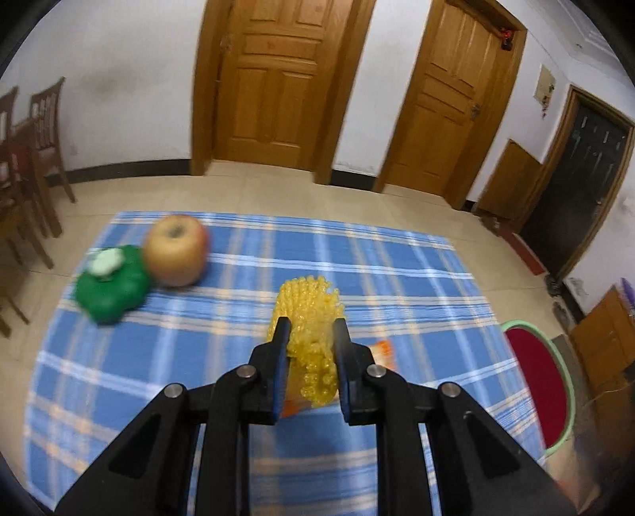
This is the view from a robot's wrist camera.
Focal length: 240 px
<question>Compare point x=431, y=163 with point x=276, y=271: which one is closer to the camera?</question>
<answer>point x=276, y=271</answer>
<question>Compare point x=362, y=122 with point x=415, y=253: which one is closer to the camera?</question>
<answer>point x=415, y=253</answer>
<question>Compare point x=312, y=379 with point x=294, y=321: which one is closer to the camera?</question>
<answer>point x=312, y=379</answer>
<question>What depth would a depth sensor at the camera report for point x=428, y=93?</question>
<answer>141.2 cm</answer>
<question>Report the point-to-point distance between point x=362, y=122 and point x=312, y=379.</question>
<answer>165.4 cm</answer>
